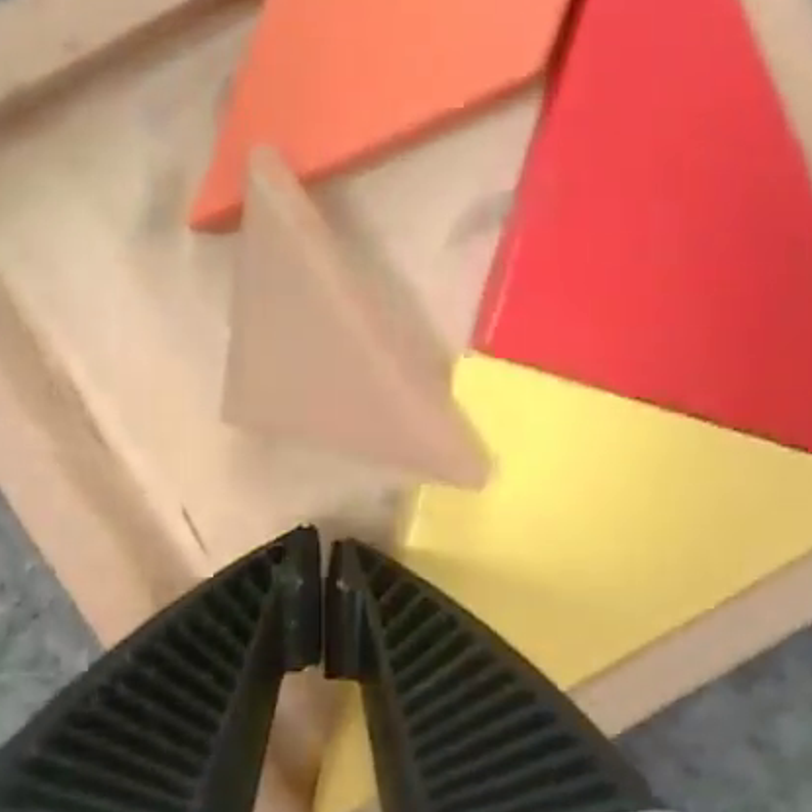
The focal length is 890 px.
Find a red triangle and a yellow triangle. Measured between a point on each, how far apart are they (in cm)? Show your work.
Red triangle: pixel (685, 245), depth ≈ 11.9 cm
Yellow triangle: pixel (644, 517), depth ≈ 12.7 cm
Gap across the image ≈ 3.7 cm
Depth gap = 12.7 − 11.9 = 0.8 cm
Total distance = √(gap across the image² + depth gap²) = √(3.7² + 0.8²) = 3.8 cm
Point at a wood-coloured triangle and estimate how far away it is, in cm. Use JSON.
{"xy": [310, 335], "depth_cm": 12.1}
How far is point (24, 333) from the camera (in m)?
0.12
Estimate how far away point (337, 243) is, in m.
0.12
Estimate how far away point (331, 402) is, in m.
0.12
